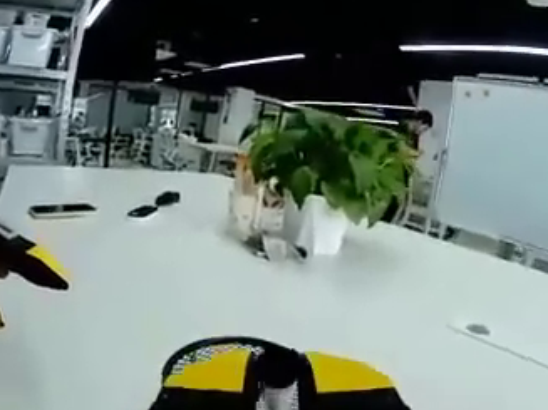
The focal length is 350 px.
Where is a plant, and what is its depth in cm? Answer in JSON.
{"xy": [351, 163], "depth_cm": 64.1}
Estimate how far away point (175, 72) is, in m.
5.673
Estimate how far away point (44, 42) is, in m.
1.773
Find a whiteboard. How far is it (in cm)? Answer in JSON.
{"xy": [533, 153], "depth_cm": 100.7}
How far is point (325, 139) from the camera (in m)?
0.678
